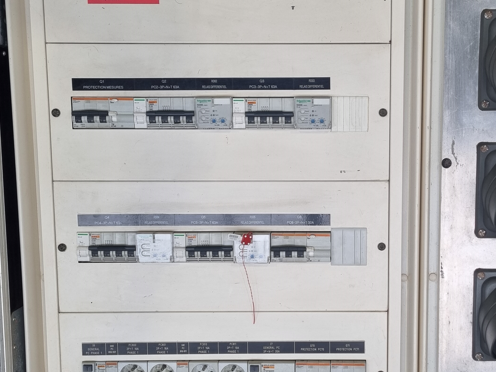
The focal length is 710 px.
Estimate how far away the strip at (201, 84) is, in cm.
104.3
